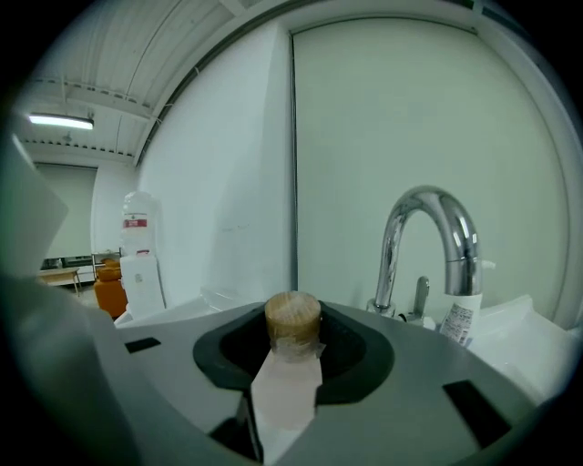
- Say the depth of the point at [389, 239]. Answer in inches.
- 6.4 inches from the camera.
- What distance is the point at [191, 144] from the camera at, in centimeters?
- The camera is 54.9 centimeters from the point at [191, 144].
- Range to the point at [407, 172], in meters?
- 0.319 meters from the camera.
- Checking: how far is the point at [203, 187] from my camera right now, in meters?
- The point at [203, 187] sits about 0.460 meters away.
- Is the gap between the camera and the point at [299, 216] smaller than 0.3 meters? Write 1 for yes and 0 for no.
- 0
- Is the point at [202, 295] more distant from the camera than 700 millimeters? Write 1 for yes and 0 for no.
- 0
